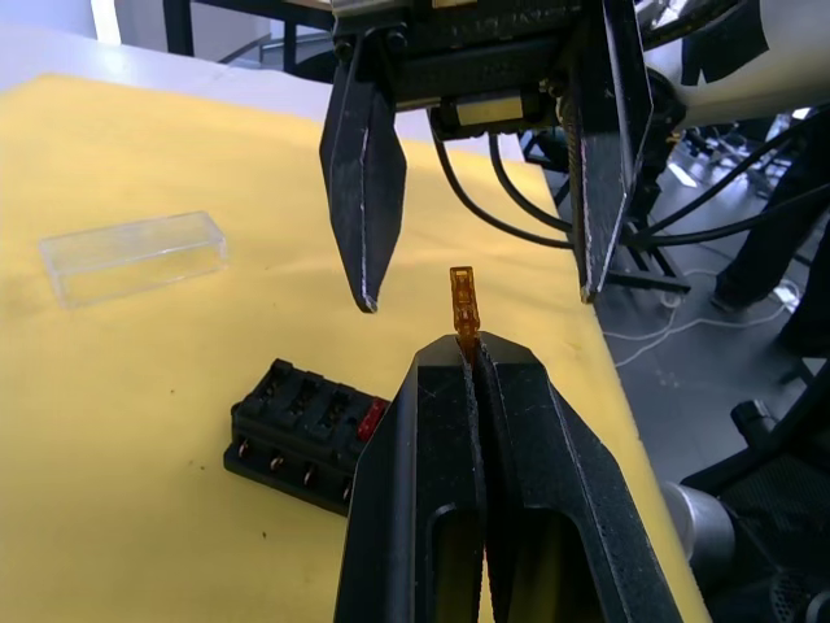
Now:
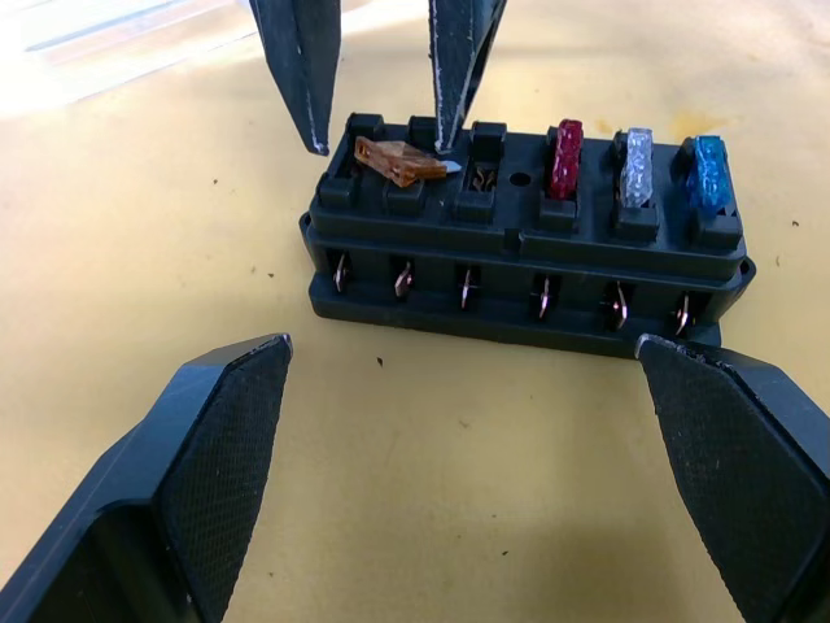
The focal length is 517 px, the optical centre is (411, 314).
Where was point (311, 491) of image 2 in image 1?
[205, 617]
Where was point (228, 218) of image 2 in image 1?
[178, 421]
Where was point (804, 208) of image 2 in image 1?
hidden
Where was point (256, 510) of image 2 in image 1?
on the gripper
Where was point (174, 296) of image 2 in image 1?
[133, 475]
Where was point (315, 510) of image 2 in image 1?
out of view
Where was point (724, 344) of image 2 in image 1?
hidden
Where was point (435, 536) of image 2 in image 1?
out of view
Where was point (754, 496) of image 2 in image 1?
on the gripper
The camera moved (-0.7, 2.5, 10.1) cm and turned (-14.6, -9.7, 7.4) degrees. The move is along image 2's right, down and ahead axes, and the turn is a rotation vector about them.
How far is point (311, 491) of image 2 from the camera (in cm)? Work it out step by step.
In image 1: (205, 617)
Lens distortion: small
Corrected for the turn = (205, 617) rotated by (14.6, 9.7, -7.4) degrees = (343, 466)
Disparity in x = 343 - 311 = 32 px
Pixels from centre = 343 - 411 = -68 px
Depth = (focal length * move right - pixels from centre * move ahead) / disparity = (517 * (-0.7) - (-68) * 10.1) / 32 = (-361.9 - (-686.8)) / 32 = 324.9 / 32 = 10.2 cm
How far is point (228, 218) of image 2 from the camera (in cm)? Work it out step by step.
In image 1: (178, 421)
Lens distortion: small
Corrected for the turn = (178, 421) rotated by (14.6, 9.7, -7.4) degrees = (287, 307)
Disparity in y = 307 - 218 = 89 px
Pixels from centre = 307 - 314 = -7 px
Depth = (focal length * move down - pixels from centre * move ahead) / disparity = (517 * 2.5 - (-7) * 10.1) / 89 = (1292.5 - (-70.7)) / 89 = 1363.2 / 89 = 15.3 cm
